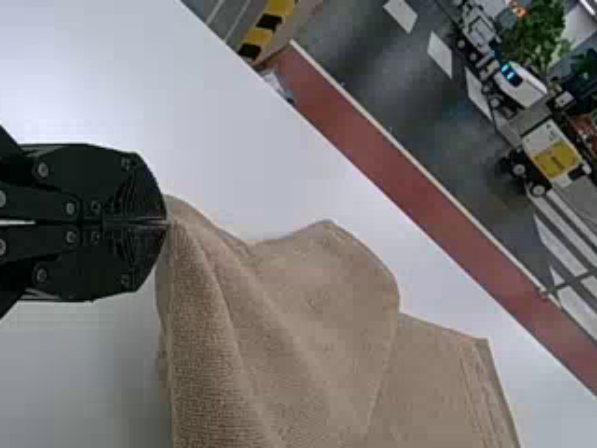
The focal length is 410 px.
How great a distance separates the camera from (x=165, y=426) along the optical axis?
24.9 centimetres

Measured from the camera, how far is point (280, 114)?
21.09 inches

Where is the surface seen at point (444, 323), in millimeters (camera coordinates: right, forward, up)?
(186, 511, -127)

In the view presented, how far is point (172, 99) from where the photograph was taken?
0.419 metres

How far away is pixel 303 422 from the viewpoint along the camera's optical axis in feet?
0.955

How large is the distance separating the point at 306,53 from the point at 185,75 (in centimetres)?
280.7

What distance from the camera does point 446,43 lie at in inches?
301.43

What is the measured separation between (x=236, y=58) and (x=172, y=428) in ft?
1.493

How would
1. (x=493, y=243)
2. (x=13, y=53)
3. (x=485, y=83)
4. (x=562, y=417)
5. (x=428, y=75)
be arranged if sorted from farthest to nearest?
(x=485, y=83)
(x=428, y=75)
(x=493, y=243)
(x=562, y=417)
(x=13, y=53)

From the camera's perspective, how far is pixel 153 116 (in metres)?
0.390

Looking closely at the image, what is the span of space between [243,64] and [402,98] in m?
3.661

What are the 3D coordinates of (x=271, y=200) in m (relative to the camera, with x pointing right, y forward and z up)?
(-0.029, 0.430, 0.025)

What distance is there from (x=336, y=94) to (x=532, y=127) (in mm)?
4285

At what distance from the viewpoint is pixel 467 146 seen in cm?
441.6

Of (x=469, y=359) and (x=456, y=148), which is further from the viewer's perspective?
(x=456, y=148)

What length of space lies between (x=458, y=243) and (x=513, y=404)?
2.441 metres

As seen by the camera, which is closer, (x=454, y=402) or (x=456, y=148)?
(x=454, y=402)

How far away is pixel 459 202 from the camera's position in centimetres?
328.5

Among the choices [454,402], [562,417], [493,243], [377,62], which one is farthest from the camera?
[377,62]

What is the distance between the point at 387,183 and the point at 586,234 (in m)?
4.753

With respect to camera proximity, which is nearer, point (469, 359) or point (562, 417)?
point (469, 359)

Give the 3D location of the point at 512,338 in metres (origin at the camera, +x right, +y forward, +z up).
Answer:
(0.322, 0.604, -0.173)

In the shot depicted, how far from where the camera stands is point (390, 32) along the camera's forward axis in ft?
17.106
